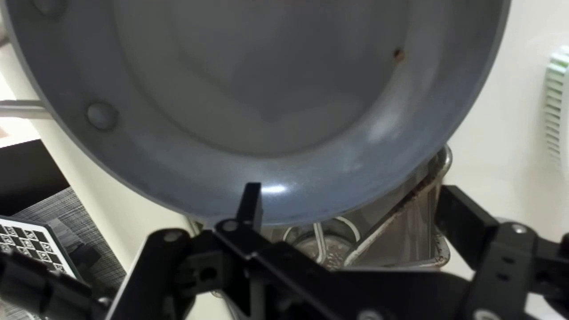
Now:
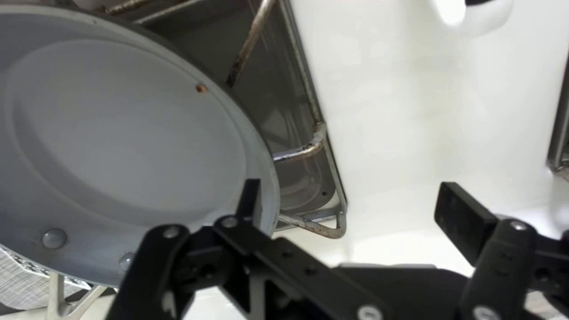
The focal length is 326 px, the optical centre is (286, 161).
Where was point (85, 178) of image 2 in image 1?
hidden
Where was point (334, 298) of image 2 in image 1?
on the gripper
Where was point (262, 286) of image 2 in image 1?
on the gripper
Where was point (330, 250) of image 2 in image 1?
out of view
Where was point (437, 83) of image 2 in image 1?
[539, 213]
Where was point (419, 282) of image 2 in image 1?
on the gripper
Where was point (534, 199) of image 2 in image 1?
out of view
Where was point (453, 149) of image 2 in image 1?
hidden
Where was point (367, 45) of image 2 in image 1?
[493, 183]
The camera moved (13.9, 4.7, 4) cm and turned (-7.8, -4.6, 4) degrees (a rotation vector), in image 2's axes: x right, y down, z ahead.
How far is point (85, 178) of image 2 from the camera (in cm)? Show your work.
Match in image 1: hidden, so can't triangulate
Depth ≈ 25.1 cm
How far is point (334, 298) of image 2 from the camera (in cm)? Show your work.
Match in image 1: it moves with the camera, so can't triangulate
Depth ≈ 7.4 cm
